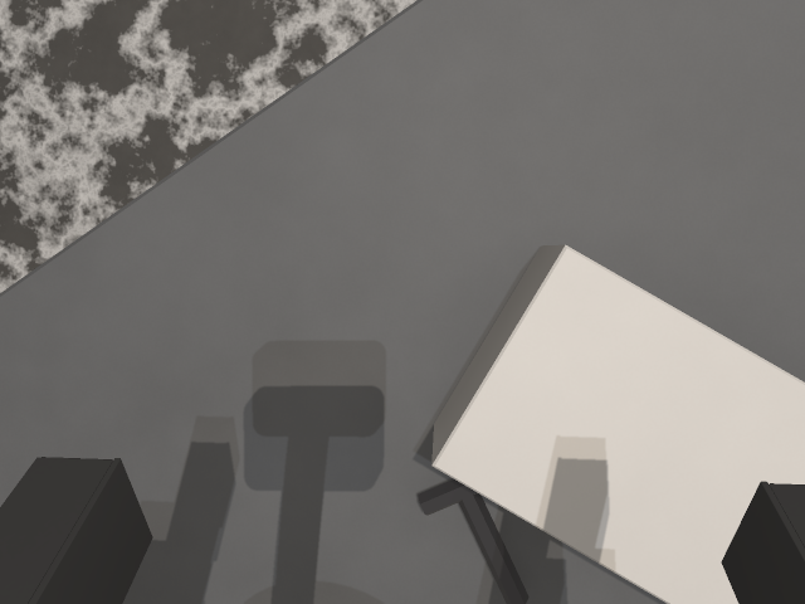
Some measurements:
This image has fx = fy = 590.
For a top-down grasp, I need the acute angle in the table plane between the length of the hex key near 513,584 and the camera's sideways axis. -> 65°
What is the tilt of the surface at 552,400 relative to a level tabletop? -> 0°
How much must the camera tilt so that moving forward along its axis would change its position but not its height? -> 84°
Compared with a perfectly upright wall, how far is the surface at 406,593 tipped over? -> 90°
